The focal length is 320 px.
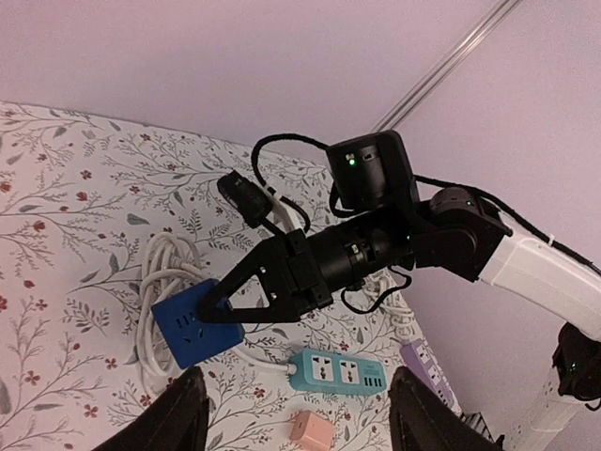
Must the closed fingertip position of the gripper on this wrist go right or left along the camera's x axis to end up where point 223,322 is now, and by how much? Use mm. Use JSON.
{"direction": "left", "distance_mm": 57}

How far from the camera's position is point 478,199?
0.854 feet

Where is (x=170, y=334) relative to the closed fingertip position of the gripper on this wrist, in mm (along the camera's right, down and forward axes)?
(-102, 38, 140)

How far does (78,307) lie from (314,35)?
0.540 metres

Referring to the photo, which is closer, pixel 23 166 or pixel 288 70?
pixel 23 166

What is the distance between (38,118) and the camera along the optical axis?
1.161 feet

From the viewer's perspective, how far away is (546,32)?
0.502 meters

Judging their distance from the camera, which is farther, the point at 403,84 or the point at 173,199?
the point at 403,84

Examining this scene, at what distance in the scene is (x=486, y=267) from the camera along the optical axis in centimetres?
23.9

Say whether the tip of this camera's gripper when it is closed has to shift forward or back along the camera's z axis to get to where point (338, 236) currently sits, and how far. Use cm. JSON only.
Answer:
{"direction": "forward", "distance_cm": 18.4}

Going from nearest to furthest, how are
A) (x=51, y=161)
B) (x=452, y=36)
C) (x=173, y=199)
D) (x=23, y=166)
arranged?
(x=23, y=166) < (x=51, y=161) < (x=173, y=199) < (x=452, y=36)

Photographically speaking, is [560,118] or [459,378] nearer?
[560,118]

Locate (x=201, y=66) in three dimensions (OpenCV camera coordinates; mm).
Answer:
(-157, -253, 468)

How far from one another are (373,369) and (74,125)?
58.7cm

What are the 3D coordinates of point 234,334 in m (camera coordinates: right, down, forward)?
(-0.051, 0.091, 0.244)

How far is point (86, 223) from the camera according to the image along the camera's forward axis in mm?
331

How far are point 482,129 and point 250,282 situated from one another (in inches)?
23.84

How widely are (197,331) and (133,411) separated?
0.398ft

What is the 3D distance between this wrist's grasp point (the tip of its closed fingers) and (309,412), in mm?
299

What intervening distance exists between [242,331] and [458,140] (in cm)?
66.2

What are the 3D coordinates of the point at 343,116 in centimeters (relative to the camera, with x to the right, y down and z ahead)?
(10.7, -24.5, 72.1)

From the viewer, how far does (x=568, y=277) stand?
8.49 inches

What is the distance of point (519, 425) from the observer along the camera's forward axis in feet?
1.077

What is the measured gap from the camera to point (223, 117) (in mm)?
580

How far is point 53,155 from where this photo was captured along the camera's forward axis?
0.346 meters

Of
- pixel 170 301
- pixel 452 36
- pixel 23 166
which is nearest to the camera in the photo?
pixel 170 301

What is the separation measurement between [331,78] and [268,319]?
20.93 inches
